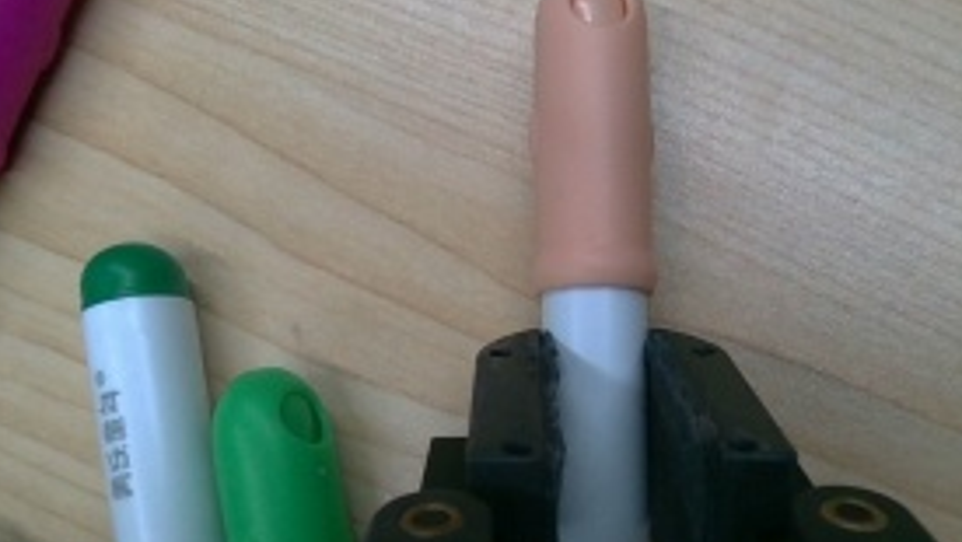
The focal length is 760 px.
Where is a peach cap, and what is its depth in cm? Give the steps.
Position in the image: (589, 113)
Edges: (533, 129), (648, 129)
Apparent size = 648 − 533 = 115 px
True size ≈ 1.3 cm
Distance from the camera = focal length × true size ÷ apparent size = 760 × 1.3 ÷ 115 = 8.6 cm
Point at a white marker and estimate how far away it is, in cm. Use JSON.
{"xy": [141, 344], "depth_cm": 10.6}
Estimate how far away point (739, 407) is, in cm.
7.3
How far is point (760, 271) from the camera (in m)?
0.113
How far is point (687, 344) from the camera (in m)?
0.086
